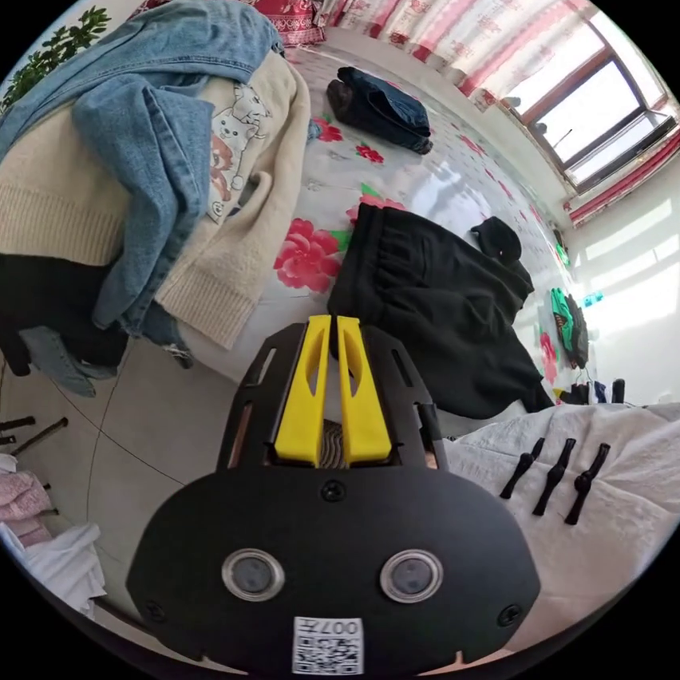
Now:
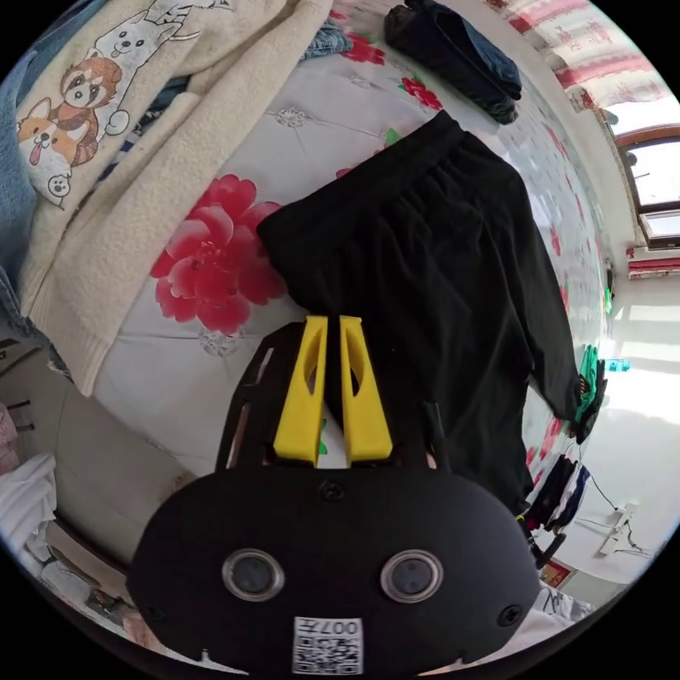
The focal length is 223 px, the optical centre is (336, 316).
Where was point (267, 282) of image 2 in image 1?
[336, 266]
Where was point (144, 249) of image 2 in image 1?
[274, 250]
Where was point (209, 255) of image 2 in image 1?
[301, 257]
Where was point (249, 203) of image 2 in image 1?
[311, 231]
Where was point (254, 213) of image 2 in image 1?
[316, 236]
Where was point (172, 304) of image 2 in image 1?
[290, 281]
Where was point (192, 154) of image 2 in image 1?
[284, 206]
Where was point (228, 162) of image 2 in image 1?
[293, 212]
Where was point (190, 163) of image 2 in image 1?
[284, 210]
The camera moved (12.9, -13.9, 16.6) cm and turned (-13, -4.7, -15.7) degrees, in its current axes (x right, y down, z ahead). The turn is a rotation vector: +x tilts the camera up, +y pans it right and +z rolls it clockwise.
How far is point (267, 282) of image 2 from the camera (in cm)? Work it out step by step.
Match in image 1: (336, 266)
Lens distortion: small
Without the rotation = (336, 266) rotated by (13, 4.7, 15.7) degrees = (377, 214)
Shift in x = 377 − 267 = 110 px
Pixels from centre = 377 − 336 = 41 px
Depth = (focal length × move right − pixels from centre × move ahead) / shift = (223 × 12.9 − 41 × 16.6) / 110 = (2876.7 − 680.6) / 110 = 2196.1 / 110 = 20.0 cm
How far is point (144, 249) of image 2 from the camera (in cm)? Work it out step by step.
Match in image 1: (274, 250)
Lens distortion: too large to triangulate
Depth by eye ≈ 14.0 cm
